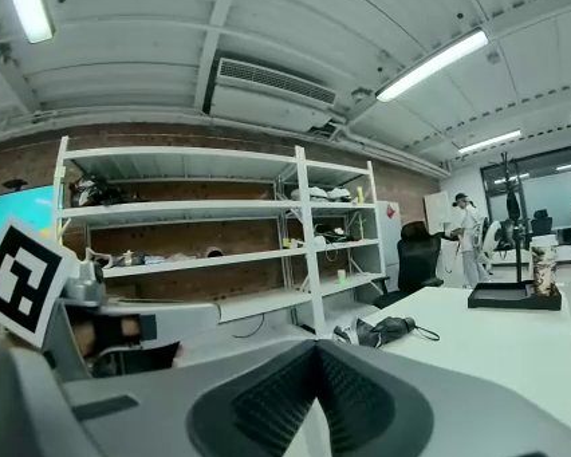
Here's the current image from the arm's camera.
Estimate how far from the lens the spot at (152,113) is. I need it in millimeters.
1840 mm

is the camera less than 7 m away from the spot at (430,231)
Yep

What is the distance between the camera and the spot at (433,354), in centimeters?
31.7 cm

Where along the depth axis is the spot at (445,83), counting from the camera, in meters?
1.779 m

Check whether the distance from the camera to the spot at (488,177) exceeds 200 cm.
Yep

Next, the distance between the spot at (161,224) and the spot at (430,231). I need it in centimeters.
469.9 cm

